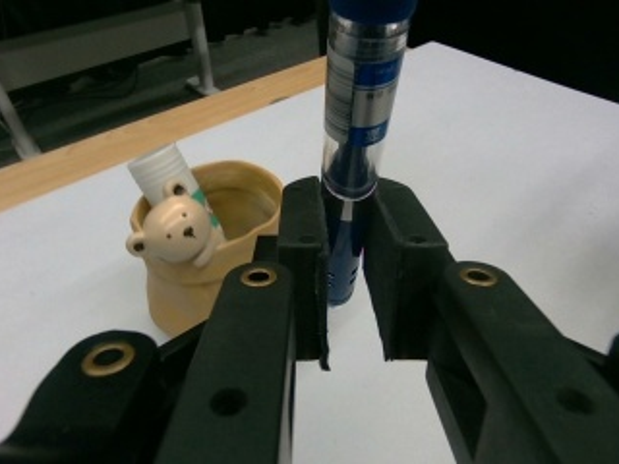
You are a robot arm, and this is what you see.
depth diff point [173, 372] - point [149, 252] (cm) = -10.1
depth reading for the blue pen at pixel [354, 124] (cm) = 8.8
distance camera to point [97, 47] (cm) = 153.9
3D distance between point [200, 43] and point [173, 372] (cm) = 185.3
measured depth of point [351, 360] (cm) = 23.4
